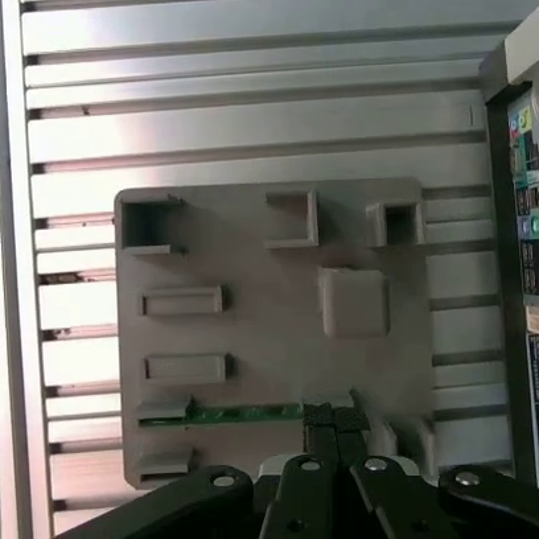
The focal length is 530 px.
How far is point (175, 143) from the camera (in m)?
0.374
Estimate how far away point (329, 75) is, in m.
0.378
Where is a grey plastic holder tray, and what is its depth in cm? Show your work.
Position in the image: (271, 297)
Opposite edges: (120, 339), (430, 325)
Apparent size = sqrt((430 - 120)**2 + (339 - 325)**2) = 310 px
Physical size ~ 21.6 cm
Depth = focal length * physical size / apparent size = 530 * 21.6 / 310 = 36.9 cm
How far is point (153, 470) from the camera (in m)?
0.337
